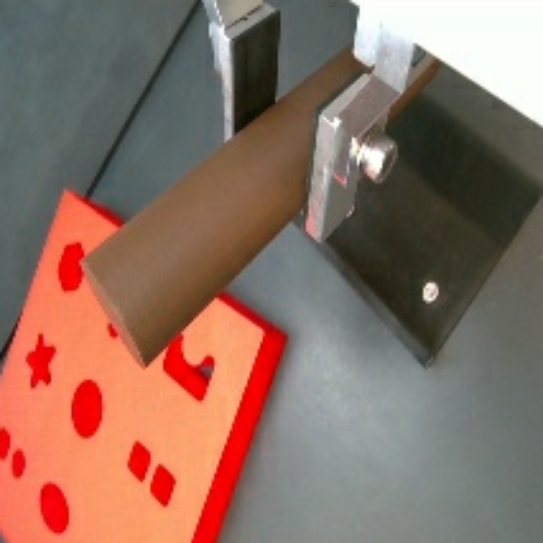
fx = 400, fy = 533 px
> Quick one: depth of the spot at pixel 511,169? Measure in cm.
Estimated at 24.3 cm.
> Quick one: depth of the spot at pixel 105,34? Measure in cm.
Estimated at 37.6 cm.
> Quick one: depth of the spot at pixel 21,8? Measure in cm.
Estimated at 35.2 cm.
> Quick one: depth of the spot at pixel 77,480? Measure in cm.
Estimated at 32.4 cm.
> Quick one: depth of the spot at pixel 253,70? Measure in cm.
Estimated at 14.4 cm.
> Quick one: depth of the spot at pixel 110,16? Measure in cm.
Estimated at 37.3 cm.
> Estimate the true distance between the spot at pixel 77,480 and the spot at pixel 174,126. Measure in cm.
About 25.4 cm apart.
